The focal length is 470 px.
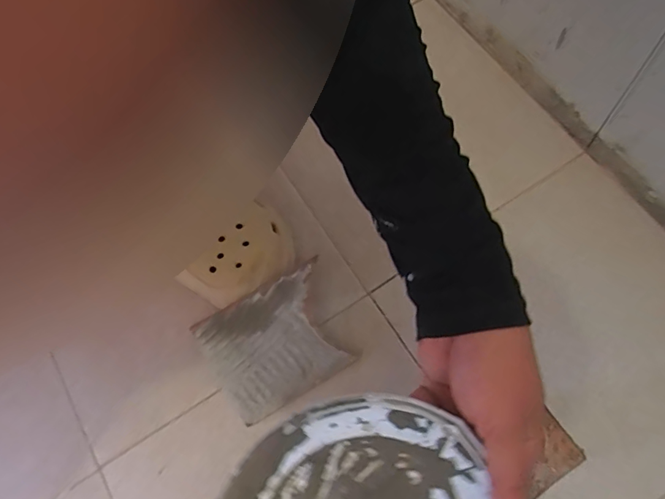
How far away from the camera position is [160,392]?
1.545ft

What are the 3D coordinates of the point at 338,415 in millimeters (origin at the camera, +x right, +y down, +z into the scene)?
(4, 95, 267)

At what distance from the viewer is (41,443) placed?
460 mm

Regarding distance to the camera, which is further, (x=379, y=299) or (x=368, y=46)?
(x=379, y=299)

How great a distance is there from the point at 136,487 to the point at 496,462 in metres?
0.342

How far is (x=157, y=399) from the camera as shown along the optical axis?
0.470 metres

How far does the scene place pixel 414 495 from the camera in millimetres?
273

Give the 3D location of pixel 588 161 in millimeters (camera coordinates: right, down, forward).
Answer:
(287, -98, 496)

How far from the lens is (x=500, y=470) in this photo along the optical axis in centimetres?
24.9

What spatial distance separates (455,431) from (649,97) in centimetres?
33.0

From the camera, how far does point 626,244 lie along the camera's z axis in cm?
44.9

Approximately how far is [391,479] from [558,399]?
0.224 meters

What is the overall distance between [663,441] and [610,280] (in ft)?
0.496

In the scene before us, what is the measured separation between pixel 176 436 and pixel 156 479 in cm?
3.8

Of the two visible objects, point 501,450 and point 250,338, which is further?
point 250,338

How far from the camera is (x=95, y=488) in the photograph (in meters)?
0.445

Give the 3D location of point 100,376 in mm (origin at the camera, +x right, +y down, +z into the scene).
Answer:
(-226, 124, 479)

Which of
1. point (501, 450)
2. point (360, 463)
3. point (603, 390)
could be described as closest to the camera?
point (501, 450)

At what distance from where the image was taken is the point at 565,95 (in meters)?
0.473

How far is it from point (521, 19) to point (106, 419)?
0.588 metres

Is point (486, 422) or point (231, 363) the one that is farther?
point (231, 363)

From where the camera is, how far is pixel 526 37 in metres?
0.484

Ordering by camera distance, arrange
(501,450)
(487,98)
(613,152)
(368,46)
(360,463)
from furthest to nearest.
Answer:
(487,98) > (613,152) > (368,46) > (360,463) > (501,450)
